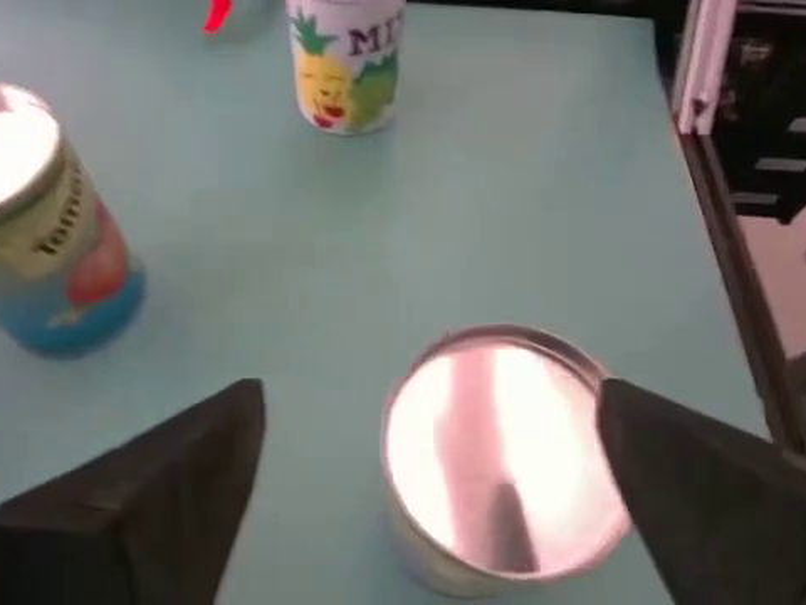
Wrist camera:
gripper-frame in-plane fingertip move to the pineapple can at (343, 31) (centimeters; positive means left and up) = [3.2, 9.3]
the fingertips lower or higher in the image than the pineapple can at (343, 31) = lower
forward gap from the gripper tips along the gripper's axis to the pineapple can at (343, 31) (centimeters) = 20.8
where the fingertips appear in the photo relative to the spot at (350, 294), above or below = below
